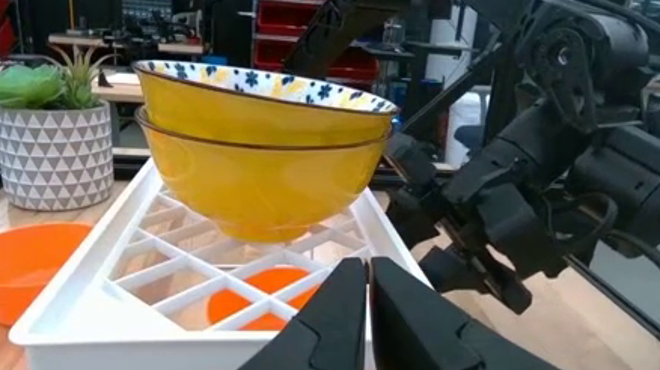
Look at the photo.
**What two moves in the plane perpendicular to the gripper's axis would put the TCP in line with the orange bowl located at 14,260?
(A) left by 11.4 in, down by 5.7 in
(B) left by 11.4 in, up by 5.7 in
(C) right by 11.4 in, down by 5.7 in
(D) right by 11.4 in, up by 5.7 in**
(A)

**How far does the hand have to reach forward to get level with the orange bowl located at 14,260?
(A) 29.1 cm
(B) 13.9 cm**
(A)

